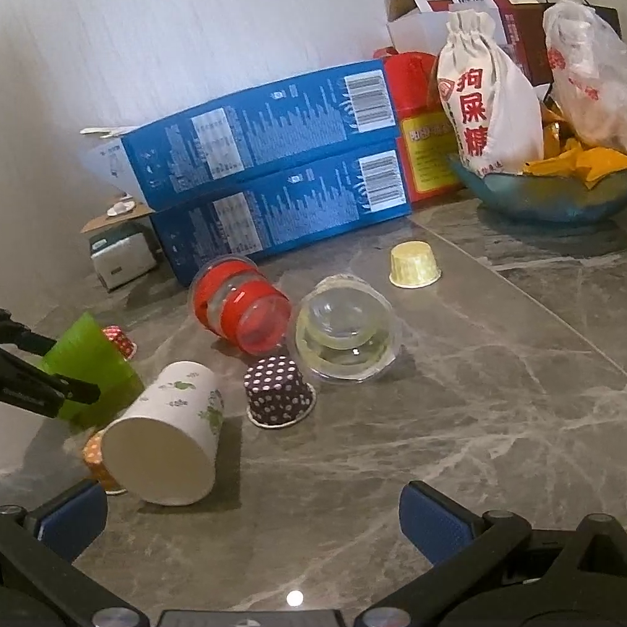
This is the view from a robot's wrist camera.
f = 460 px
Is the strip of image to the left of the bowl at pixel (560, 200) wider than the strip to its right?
yes
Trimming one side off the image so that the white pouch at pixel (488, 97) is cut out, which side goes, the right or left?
right
